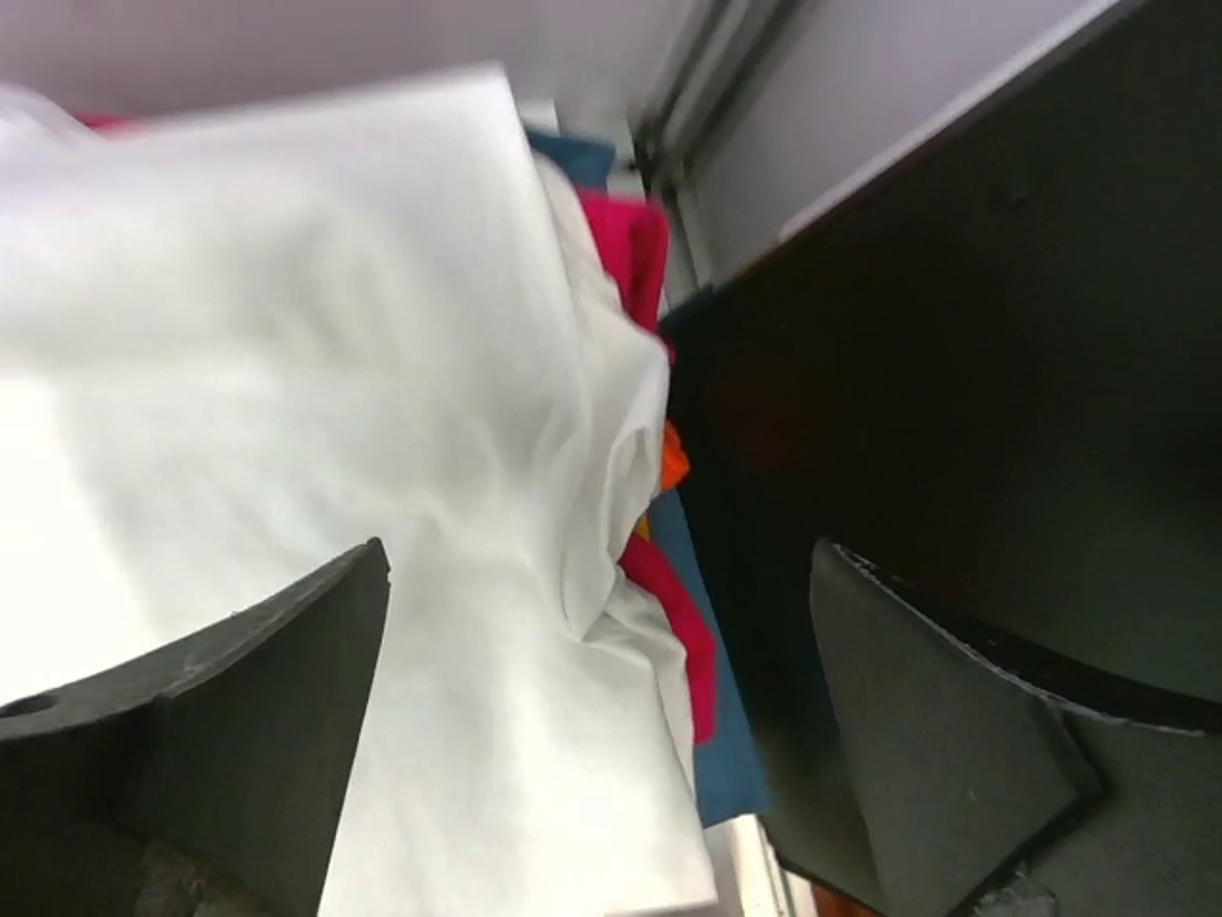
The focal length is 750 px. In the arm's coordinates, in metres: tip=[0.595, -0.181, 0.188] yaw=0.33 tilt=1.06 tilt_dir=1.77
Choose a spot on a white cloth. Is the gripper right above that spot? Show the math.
White cloth: pixel (302, 329)
Where the gripper would land: (567, 570)
Gap right in the picture ~ -0.063 m
Gap up in the picture ~ 0.054 m
Picture right, in the arm's axes = (cos(yaw), sin(yaw)) = (cos(0.33), sin(0.33)) = (0.946, 0.324)
Picture up, in the arm's axes = (-sin(yaw), cos(yaw)) = (-0.324, 0.946)
Move = gap right * picture right + gap up * picture up = -0.063 * (0.946, 0.324) + 0.054 * (-0.324, 0.946) = (-0.077, 0.031) m
New position = tip + move = (0.595, -0.181) + (-0.077, 0.031) = (0.518, -0.150) m
Distance to move = sqrt((-0.077)**2 + 0.031**2) = 0.083 m
Lined up (within 0.02 m)? 0.083 >= 0.02, so no
